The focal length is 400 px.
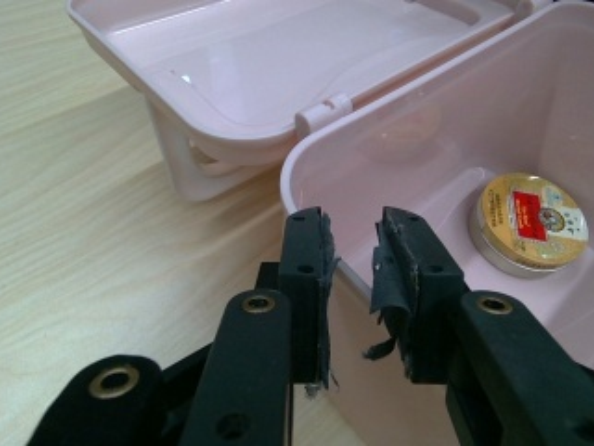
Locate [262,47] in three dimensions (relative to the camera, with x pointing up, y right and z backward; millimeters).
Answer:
(96, -18, -221)

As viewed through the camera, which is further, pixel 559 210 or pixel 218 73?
pixel 559 210

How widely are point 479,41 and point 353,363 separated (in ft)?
0.565

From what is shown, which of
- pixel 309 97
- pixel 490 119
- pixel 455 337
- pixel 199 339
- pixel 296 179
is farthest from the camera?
pixel 490 119

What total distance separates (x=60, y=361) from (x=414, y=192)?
0.724ft

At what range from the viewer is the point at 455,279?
0.248 feet

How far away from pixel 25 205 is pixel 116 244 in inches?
2.57

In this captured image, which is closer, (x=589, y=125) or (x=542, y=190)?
(x=589, y=125)

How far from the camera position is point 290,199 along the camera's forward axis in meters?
0.099

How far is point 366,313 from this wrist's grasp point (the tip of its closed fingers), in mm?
24

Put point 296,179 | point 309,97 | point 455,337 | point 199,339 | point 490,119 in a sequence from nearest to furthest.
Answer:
1. point 455,337
2. point 296,179
3. point 309,97
4. point 199,339
5. point 490,119

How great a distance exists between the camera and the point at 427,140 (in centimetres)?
20.5

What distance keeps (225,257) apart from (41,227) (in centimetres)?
11.2

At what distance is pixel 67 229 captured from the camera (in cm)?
25.0

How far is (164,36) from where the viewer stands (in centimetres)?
22.2

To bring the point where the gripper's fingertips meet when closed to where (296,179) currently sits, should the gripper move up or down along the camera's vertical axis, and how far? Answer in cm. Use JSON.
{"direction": "up", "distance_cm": 2.0}

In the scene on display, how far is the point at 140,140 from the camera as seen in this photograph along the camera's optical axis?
11.53 inches

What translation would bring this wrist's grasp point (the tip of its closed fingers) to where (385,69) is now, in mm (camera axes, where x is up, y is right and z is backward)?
(80, 26, -75)

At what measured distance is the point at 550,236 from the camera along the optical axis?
24.3 centimetres

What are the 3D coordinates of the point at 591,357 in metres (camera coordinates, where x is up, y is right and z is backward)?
(-0.079, 0.173, -0.227)

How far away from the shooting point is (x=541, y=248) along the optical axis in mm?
239

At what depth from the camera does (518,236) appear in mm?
242

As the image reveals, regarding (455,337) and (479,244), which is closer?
(455,337)

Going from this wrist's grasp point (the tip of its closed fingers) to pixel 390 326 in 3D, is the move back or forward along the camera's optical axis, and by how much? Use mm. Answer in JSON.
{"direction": "back", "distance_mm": 30}

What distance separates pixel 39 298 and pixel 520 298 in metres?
0.281

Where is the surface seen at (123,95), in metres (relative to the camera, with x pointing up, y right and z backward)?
(0.098, -0.133, -0.316)

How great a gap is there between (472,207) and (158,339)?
221 millimetres
